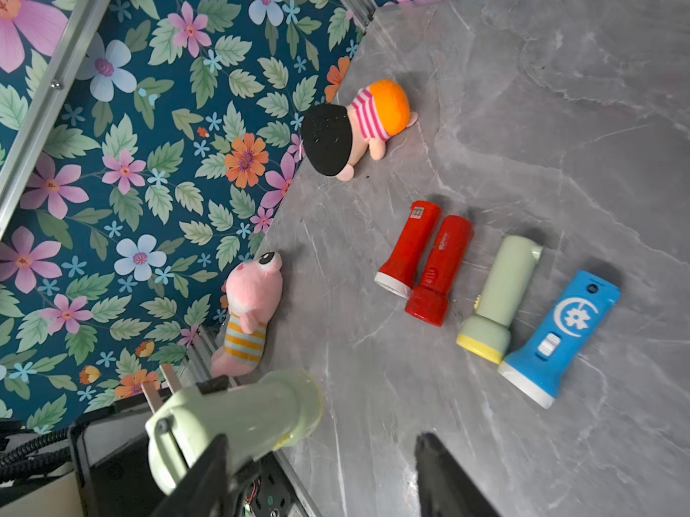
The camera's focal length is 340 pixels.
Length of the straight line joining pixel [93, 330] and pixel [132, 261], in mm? 141mm
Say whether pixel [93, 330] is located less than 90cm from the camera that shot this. yes
